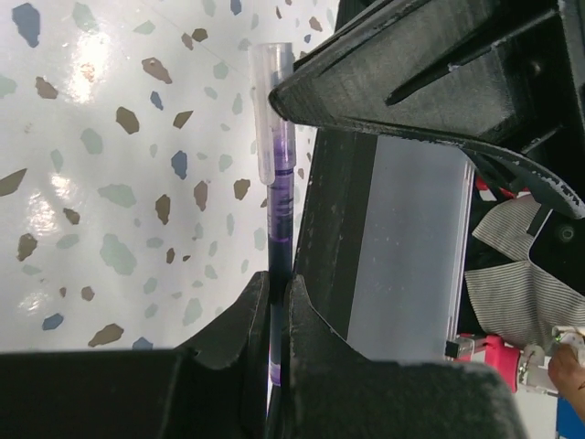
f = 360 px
Query: How far is the pen located at (280,219) from me, looking through this camera?
Options: 7cm | 13cm
Result: 13cm
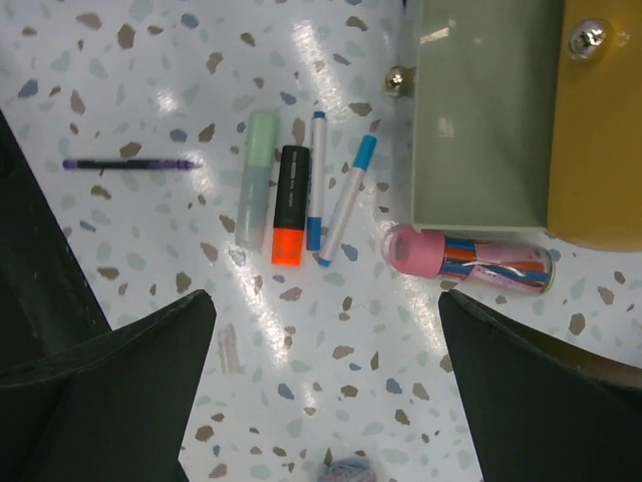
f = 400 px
Query: How far is the grey drawer located at (482,110) from me, looking through this camera?
Options: 22cm | 75cm | 33cm | 50cm
Result: 33cm
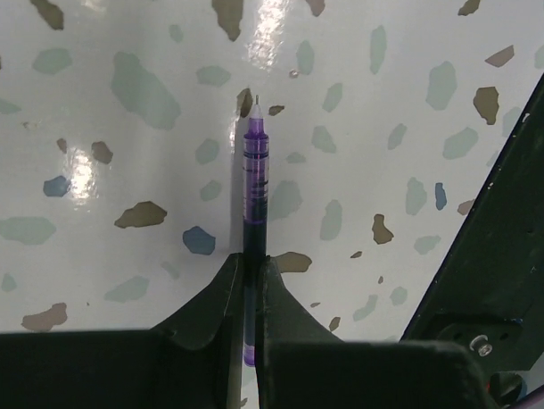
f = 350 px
Query: How far is the thin pen located at (254,179) from me, looking through this camera?
Options: 4cm | 13cm | 7cm
Result: 13cm
